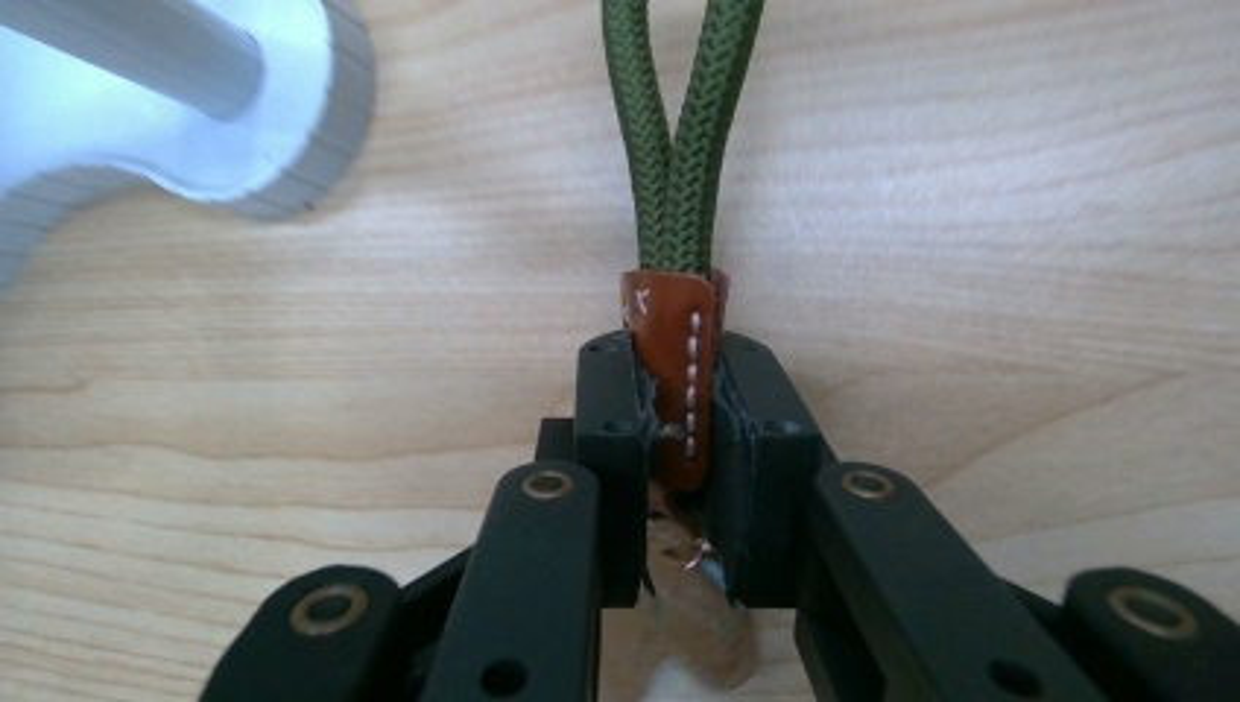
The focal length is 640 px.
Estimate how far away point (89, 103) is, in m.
0.148
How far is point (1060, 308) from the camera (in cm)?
11.6
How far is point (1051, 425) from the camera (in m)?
0.116
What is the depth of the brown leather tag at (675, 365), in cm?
9.5
